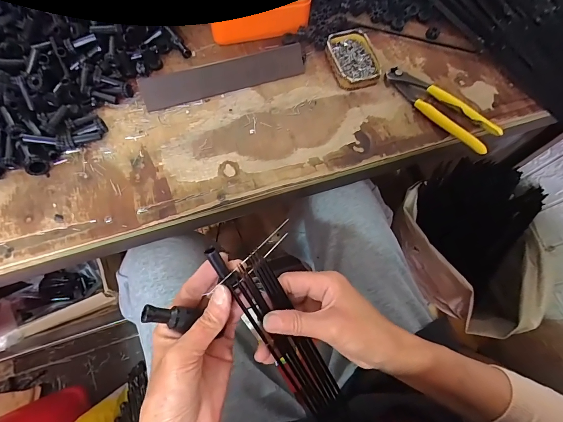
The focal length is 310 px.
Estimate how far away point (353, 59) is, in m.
0.43
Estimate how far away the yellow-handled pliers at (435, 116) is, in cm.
41.8
